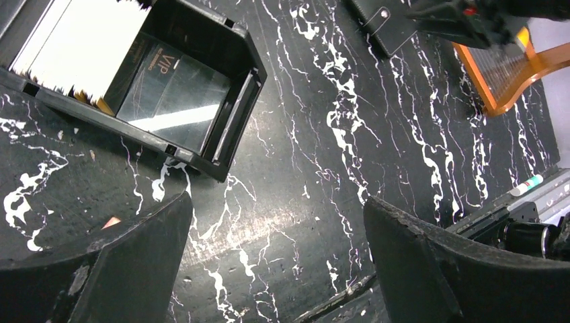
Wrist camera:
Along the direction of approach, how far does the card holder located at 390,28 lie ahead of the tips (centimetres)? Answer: Close to 31.4 centimetres.
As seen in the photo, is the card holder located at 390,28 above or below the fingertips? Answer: The card holder located at 390,28 appears above the fingertips in the photo.
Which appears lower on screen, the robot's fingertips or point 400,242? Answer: Point 400,242 is lower in the photo.
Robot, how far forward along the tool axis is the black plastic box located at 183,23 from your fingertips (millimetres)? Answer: 167 millimetres.
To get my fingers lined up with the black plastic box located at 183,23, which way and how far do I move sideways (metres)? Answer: Around 0.080 metres to the left.
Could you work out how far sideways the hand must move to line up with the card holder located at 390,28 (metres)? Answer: 0.155 metres to the right, approximately.
